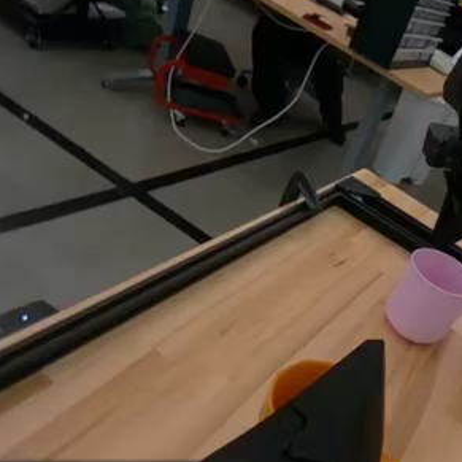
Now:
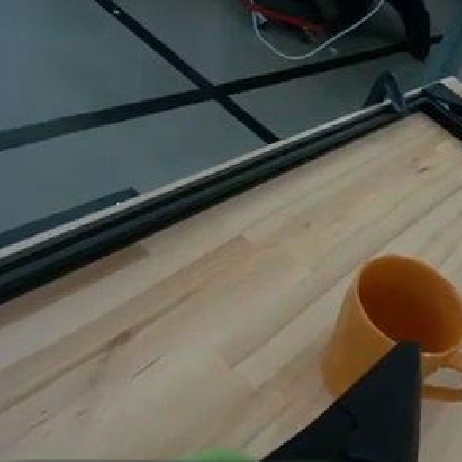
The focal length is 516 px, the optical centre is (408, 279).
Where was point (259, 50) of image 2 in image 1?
[178, 145]
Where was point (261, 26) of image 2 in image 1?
[179, 122]
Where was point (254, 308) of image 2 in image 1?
[170, 426]
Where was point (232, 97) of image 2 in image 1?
[152, 193]
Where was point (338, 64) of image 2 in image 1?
[260, 154]
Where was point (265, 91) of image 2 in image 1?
[187, 184]
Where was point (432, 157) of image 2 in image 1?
[349, 250]
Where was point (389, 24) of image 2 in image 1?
[308, 114]
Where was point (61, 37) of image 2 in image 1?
out of view
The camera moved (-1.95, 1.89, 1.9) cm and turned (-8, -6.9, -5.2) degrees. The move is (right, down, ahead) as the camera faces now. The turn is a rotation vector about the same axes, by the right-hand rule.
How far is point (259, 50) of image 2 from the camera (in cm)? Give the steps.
Same point in image 1: (178, 145)
Lens distortion: small
Corrected for the turn = (178, 145) rotated by (8, 6.9, 5.2) degrees = (256, 55)
Parallax in y = 55 - 50 = 5 px, too small to triangulate
Depth ≈ 241.8 cm
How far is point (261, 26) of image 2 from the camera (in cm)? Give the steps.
Same point in image 1: (179, 122)
Lens distortion: small
Corrected for the turn = (179, 122) rotated by (8, 6.9, 5.2) degrees = (258, 30)
Parallax in y = 30 - 26 = 4 px, too small to triangulate
Depth ≈ 256.6 cm
